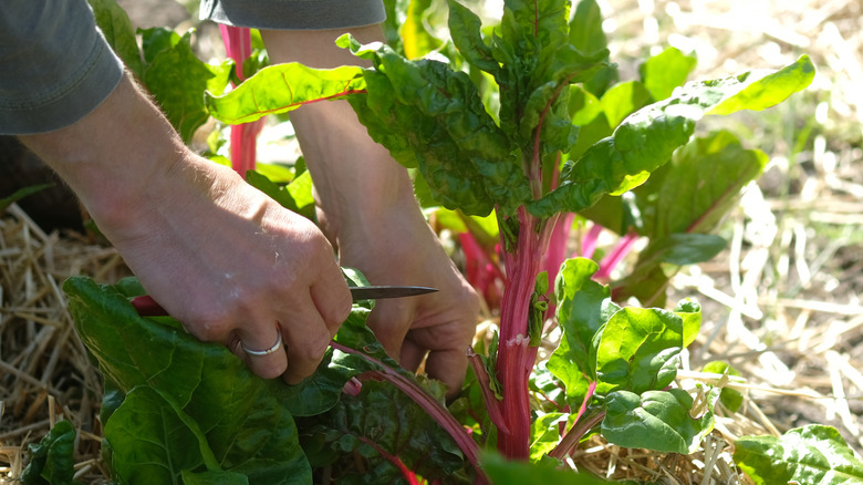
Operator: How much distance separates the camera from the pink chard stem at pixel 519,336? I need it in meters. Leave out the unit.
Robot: 0.889
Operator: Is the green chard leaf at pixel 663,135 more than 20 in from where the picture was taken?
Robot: Yes
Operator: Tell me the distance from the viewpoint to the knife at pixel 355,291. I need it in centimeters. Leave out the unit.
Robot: 90.7
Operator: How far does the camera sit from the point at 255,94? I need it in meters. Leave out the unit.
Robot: 0.828
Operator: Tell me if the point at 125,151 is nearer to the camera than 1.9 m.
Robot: Yes
